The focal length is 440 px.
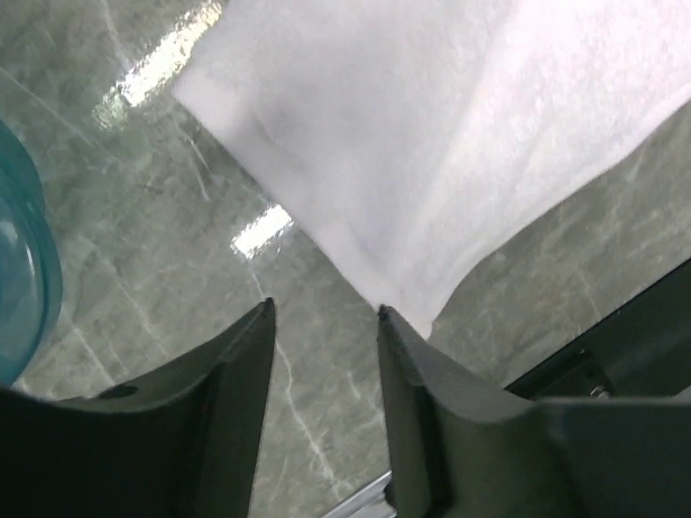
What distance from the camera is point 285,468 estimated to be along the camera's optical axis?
33.0 centimetres

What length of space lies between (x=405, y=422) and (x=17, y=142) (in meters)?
0.215

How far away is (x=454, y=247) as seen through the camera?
272 mm

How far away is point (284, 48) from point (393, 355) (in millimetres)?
166

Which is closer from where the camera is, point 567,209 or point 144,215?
point 144,215

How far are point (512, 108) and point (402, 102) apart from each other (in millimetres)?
62

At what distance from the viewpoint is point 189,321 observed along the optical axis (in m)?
0.262

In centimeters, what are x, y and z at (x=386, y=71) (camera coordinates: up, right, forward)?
(9.4, 2.0, 21.9)

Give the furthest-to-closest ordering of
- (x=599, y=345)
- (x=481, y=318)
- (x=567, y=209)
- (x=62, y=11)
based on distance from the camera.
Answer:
(x=599, y=345) > (x=481, y=318) > (x=567, y=209) > (x=62, y=11)

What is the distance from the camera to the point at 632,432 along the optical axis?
0.033 metres

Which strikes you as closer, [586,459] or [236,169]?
[586,459]

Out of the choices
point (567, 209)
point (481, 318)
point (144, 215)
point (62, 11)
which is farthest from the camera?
point (481, 318)

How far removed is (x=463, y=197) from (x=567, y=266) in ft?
0.323

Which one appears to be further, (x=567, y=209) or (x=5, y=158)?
(x=567, y=209)

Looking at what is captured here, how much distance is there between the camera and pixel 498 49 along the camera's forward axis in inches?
8.81

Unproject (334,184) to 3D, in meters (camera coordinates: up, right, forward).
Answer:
(0.041, -0.006, 0.241)

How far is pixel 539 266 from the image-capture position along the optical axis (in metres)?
0.294

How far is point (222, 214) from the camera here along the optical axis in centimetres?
23.9

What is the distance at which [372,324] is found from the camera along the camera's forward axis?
0.948 feet

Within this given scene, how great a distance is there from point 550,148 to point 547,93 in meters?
0.032

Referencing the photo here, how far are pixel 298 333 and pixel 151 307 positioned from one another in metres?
0.089

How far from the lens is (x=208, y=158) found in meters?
0.225

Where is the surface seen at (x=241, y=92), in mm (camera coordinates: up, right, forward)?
(81, -51, 213)
